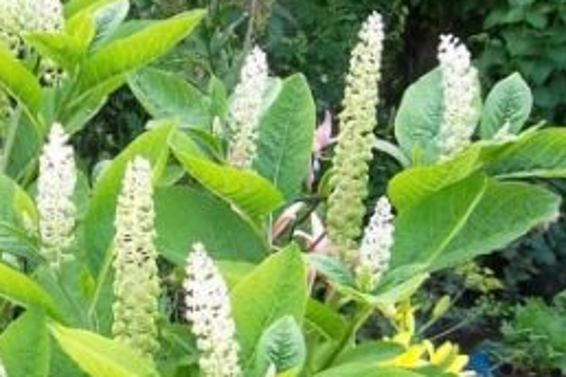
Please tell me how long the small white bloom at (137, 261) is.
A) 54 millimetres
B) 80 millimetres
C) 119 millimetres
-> C)
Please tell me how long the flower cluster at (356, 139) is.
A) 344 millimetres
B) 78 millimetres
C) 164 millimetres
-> C)
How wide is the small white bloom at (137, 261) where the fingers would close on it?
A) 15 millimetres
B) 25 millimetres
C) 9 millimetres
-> B)
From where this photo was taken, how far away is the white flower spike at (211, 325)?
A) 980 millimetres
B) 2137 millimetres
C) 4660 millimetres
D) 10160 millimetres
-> A)
